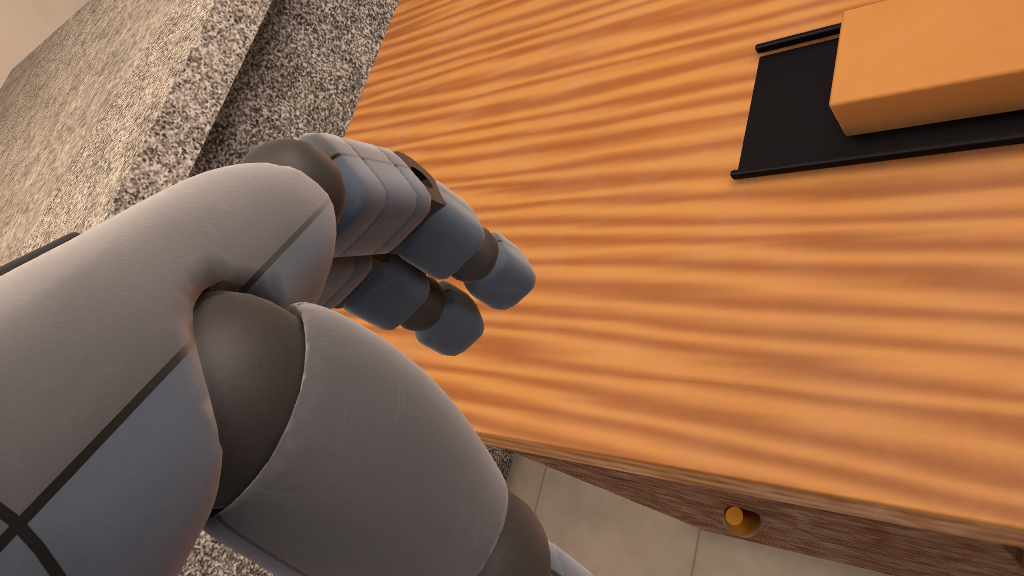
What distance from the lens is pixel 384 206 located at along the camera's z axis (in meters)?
0.130

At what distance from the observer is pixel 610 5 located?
25.24 inches

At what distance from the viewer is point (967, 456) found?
32.3 cm

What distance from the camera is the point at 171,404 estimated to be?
0.059m

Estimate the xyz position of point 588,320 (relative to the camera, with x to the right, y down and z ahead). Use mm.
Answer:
(55, 23, 501)

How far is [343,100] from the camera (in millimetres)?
1422

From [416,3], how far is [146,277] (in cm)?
92.3

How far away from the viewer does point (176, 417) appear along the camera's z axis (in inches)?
2.33

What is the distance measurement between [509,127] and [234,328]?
2.010 feet

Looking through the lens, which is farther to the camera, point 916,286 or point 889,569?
point 889,569

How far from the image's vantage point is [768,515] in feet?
2.537

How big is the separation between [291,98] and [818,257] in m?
1.156

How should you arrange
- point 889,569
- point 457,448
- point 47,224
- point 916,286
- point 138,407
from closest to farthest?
point 138,407 → point 457,448 → point 916,286 → point 889,569 → point 47,224

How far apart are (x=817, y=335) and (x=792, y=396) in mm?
37

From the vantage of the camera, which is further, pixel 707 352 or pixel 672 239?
pixel 672 239

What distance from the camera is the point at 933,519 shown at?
33.6 cm

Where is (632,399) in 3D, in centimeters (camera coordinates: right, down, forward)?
(7.7, 7.2, 45.0)

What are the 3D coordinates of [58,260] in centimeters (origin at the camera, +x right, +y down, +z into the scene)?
(-4.3, -0.3, 6.7)

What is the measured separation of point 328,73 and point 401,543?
1.443m

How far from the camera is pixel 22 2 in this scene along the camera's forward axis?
312.9 centimetres

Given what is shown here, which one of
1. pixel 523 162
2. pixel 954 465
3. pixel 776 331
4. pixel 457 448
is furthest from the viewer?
pixel 523 162

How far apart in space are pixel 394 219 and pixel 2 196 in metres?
1.937

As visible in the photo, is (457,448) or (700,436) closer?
(457,448)
